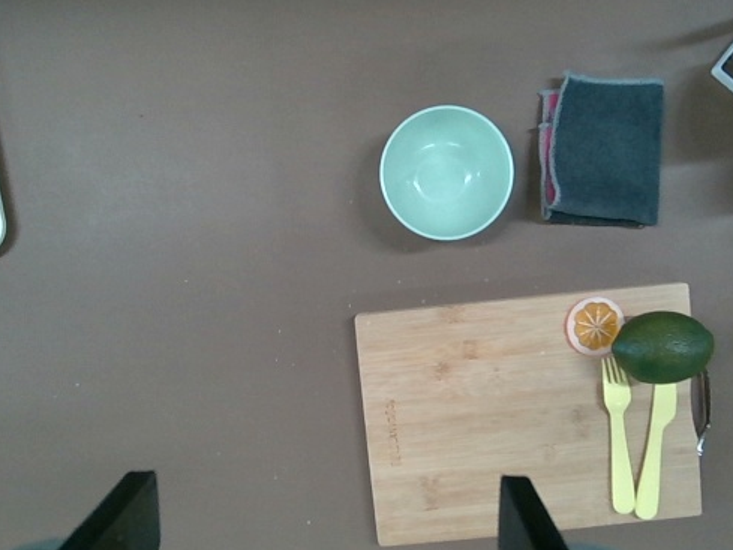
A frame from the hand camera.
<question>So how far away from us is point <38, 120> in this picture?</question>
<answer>Close to 58.2 cm.</answer>
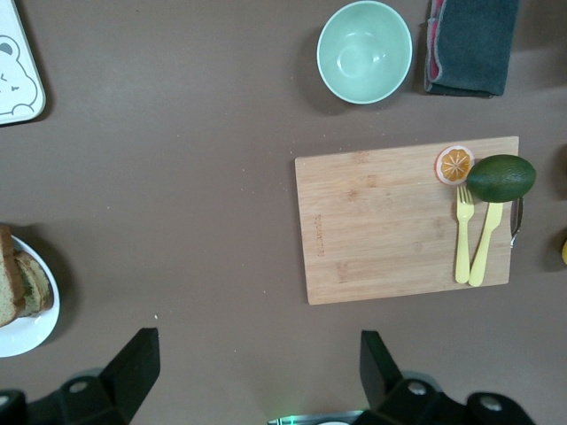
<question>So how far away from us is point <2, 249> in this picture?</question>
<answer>Close to 47.8 cm.</answer>
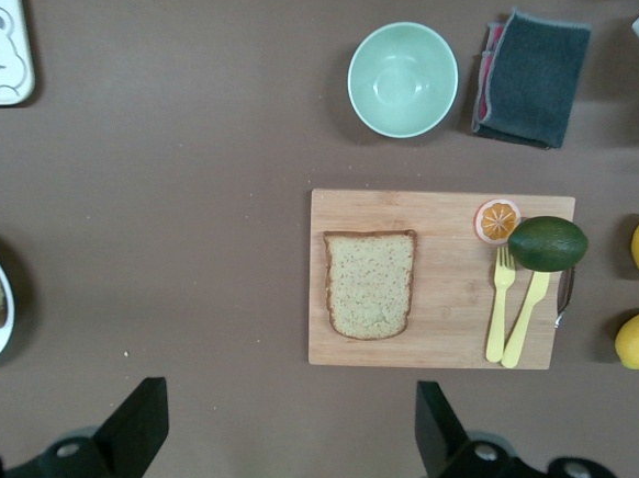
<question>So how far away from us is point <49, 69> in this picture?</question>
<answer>Close to 51.6 cm.</answer>
